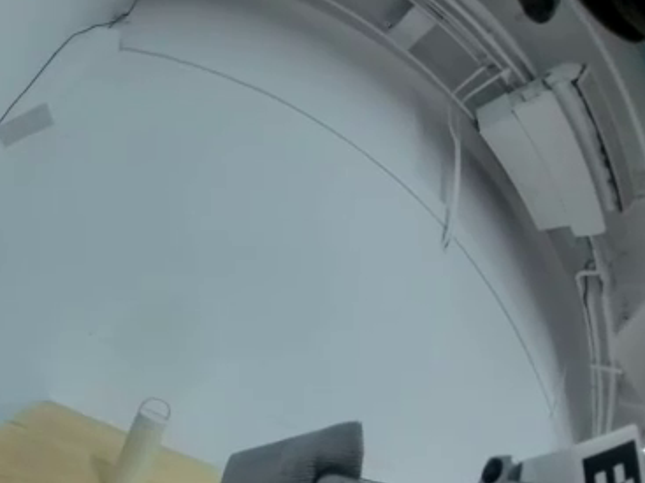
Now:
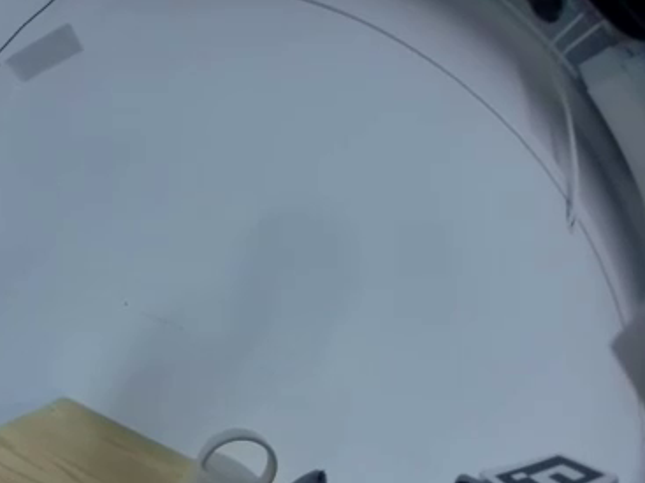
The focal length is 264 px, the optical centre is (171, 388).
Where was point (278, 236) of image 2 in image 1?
[189, 287]
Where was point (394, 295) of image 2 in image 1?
[269, 320]
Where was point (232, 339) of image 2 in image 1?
[161, 355]
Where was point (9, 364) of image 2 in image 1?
[2, 377]
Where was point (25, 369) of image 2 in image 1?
[16, 380]
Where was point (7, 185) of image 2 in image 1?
out of view
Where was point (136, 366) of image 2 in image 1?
[98, 375]
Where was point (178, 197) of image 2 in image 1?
[124, 261]
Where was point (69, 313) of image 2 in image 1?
[50, 339]
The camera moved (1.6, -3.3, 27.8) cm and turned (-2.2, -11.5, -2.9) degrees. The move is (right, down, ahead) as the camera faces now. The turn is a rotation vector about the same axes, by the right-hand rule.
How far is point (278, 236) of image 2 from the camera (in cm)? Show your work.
In image 1: (189, 287)
Lens distortion: too large to triangulate
Depth by eye ≈ 45.2 cm
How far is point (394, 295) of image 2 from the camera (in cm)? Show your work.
In image 1: (269, 320)
Lens distortion: too large to triangulate
Depth by eye ≈ 43.8 cm
